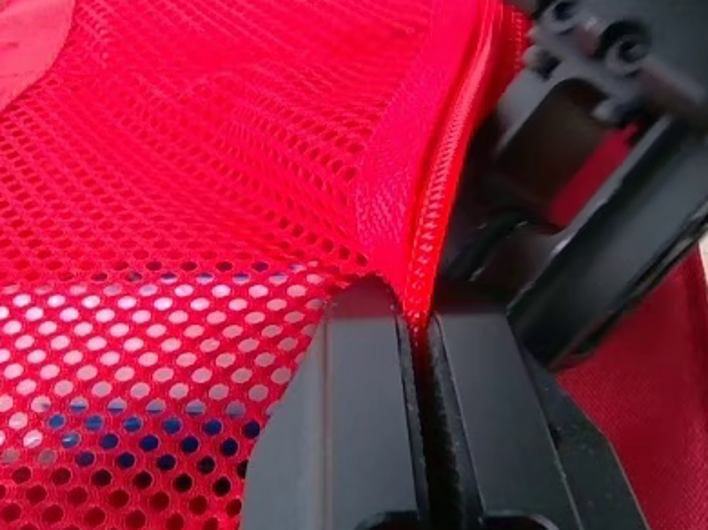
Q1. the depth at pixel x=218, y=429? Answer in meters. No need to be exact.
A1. Depth: 0.10 meters.

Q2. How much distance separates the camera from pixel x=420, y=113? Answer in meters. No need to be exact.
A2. 0.11 meters, roughly.

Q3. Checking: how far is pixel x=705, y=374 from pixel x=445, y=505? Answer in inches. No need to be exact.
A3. Best guess: 4 inches.

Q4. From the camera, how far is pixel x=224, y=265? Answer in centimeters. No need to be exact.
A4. About 11 centimeters from the camera.

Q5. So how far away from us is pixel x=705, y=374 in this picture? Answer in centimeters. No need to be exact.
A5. It's about 13 centimeters away.

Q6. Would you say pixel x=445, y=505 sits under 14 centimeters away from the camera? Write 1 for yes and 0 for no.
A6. 1

